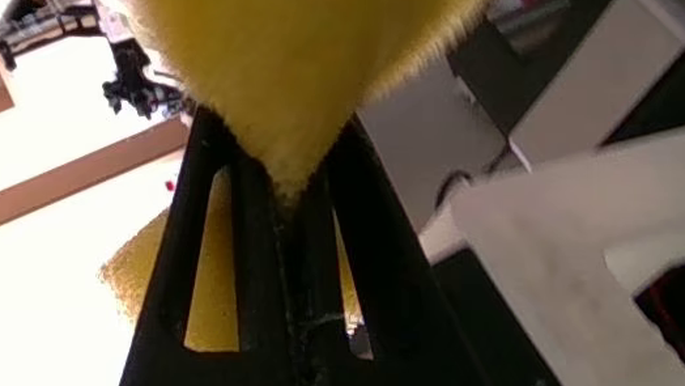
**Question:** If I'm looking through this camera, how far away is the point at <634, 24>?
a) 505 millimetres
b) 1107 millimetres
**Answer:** a

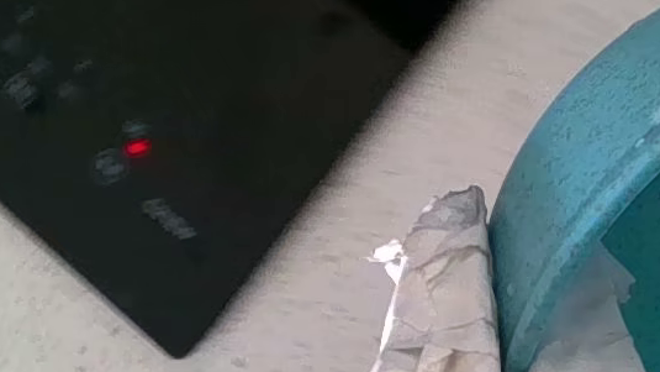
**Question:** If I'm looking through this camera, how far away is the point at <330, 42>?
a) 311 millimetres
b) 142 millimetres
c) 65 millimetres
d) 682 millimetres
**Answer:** a

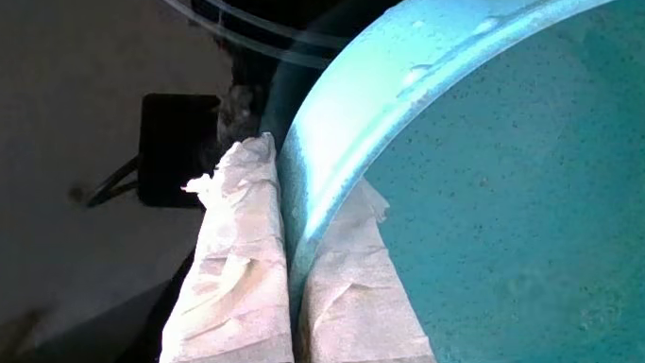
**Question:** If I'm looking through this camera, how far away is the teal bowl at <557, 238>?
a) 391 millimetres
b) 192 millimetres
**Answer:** b

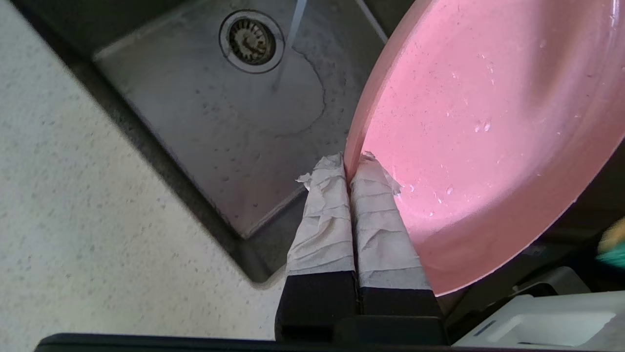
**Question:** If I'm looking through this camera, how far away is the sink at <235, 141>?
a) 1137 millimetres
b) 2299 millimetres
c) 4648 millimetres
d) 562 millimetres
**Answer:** d

